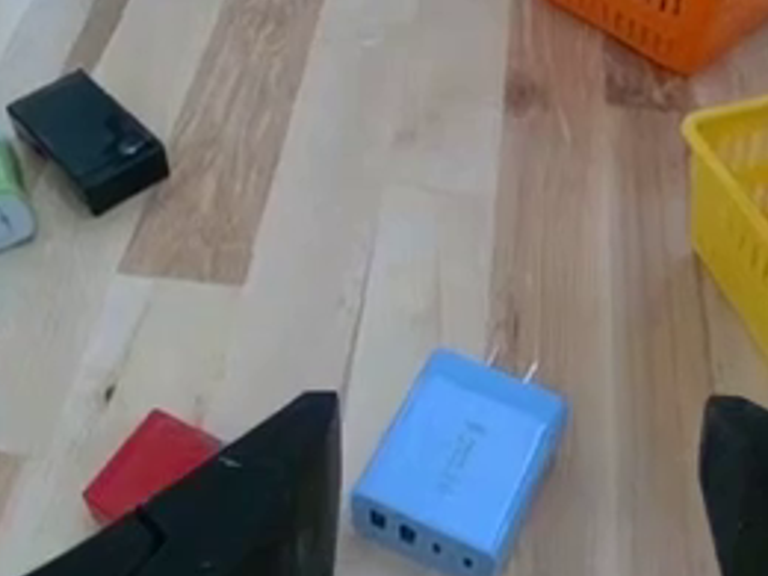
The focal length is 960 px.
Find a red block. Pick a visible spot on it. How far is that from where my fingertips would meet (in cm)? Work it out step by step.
Where the fingertips would meet: pixel (524, 434), depth ≈ 10.9 cm
Red block: pixel (166, 447), depth ≈ 28.0 cm
Forward = object depth - fingertip depth = 28.0 - 10.9 = 17.1 cm
Right of the fingertips ≈ -8.8 cm
Down from the fingertips ≈ 3.3 cm
Distance = √(forward² + right² + down²) = √(17.1² + (-8.8)² + 3.3²) = 19.5 cm
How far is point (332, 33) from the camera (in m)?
0.435
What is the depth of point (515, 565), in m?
0.279
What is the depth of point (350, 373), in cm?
32.0
